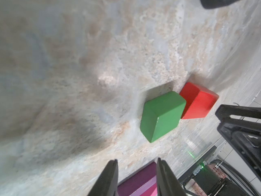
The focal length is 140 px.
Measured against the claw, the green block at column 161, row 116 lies right.
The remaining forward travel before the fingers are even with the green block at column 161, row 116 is 1 cm.
